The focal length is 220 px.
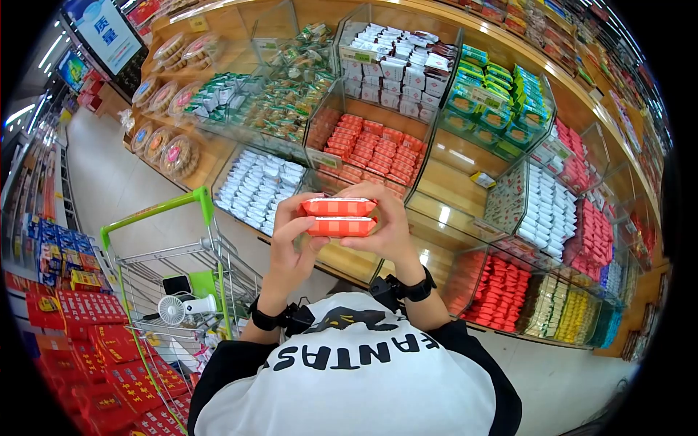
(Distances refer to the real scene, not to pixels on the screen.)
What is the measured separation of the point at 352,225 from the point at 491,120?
50.8 centimetres

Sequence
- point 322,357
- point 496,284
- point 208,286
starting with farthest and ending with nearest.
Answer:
point 208,286 > point 496,284 > point 322,357

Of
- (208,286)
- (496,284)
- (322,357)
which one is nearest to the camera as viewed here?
(322,357)

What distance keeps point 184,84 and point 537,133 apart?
5.033ft

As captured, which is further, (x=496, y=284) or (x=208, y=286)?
(x=208, y=286)

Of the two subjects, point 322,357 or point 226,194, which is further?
point 226,194

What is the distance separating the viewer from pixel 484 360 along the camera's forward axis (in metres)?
0.19

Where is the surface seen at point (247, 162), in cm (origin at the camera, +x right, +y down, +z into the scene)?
(-31.9, -15.7, 73.0)

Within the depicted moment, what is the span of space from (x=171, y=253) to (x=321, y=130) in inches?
22.81

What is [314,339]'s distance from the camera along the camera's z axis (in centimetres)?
24.6

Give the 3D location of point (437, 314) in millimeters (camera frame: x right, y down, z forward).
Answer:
(169, 182, 319)

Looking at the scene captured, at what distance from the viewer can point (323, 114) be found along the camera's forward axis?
1.969ft

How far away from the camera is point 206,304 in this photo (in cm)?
56.4

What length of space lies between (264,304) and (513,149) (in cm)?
70.3

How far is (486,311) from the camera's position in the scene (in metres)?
0.54

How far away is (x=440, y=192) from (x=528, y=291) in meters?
0.52

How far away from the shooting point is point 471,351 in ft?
0.73

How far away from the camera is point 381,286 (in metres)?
0.31

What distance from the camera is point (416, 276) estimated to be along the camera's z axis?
292mm

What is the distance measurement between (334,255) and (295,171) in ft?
1.19

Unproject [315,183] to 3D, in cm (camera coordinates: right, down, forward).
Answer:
(-7.2, -7.5, 70.9)

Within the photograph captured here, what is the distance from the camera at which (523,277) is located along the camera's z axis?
554 mm
